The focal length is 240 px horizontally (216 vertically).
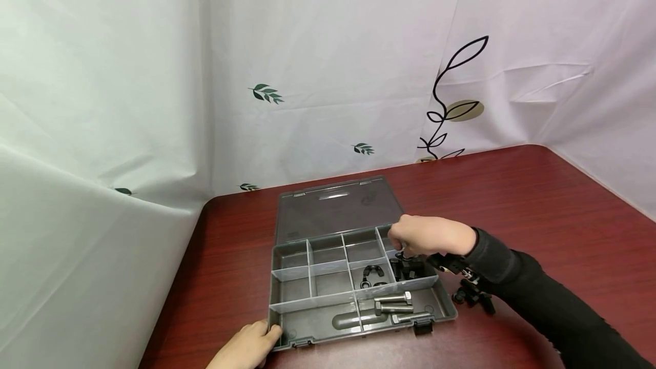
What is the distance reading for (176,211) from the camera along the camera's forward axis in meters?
0.468

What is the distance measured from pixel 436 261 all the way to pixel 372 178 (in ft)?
1.150

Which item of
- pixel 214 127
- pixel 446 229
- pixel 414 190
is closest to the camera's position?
pixel 446 229

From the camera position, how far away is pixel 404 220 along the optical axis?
35.5 cm

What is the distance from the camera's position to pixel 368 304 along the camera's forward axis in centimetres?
42.8

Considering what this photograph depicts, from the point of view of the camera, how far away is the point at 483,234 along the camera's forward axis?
296 mm

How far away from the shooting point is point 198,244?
23.21 inches

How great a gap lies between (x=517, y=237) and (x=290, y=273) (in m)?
0.441

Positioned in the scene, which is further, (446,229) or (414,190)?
(414,190)

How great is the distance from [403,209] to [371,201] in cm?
22.1

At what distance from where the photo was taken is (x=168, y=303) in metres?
0.482

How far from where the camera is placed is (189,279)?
0.520 meters

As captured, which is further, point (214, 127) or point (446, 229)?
point (214, 127)

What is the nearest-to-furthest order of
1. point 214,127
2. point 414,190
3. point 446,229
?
point 446,229, point 214,127, point 414,190

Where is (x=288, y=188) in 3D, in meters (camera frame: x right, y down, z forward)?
(-0.133, 0.011, 0.706)

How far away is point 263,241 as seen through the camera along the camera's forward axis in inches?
22.45

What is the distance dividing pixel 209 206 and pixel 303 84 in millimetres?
466

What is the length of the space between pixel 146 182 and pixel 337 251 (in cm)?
41.8

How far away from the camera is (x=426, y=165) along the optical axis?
0.690 meters

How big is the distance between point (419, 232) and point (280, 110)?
39.0 cm

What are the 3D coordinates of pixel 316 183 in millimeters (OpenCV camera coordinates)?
(-49, -4, 706)

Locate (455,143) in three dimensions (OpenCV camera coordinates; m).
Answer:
(0.336, -0.127, 0.647)
